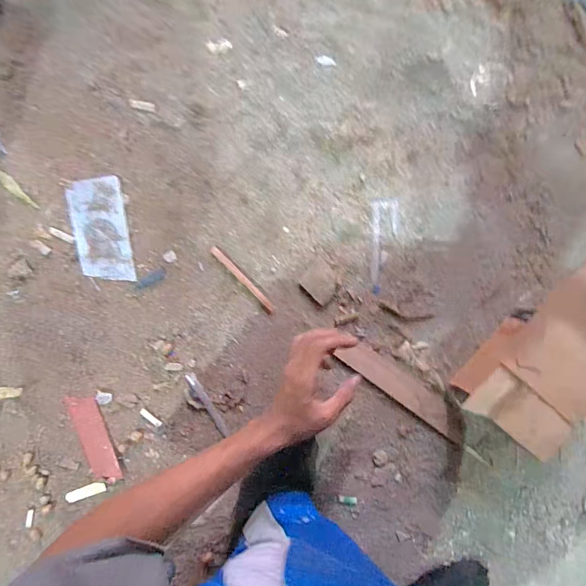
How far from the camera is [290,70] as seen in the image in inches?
21.79

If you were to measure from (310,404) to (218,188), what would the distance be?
324 millimetres

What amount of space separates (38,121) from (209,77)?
0.240 m

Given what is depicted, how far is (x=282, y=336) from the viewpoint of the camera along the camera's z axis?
21.21 inches

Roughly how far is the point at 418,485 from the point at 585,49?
2.093ft

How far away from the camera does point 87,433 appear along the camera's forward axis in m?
0.532

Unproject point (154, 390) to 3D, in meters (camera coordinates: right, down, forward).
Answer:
(-0.203, 0.145, 0.539)

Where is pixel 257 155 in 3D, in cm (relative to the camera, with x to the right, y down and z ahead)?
(-4.9, -18.4, 55.5)

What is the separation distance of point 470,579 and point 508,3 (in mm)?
811

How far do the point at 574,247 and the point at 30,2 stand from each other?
0.802 metres

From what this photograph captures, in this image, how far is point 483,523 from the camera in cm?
53.2

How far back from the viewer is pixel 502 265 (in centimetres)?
54.2

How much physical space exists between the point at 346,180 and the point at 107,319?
39.2 cm

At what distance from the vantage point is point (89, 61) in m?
0.557

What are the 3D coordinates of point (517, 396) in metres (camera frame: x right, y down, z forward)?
(0.276, 0.130, 0.451)

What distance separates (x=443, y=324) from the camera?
540mm

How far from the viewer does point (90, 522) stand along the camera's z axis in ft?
1.168

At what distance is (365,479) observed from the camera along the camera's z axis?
20.94 inches
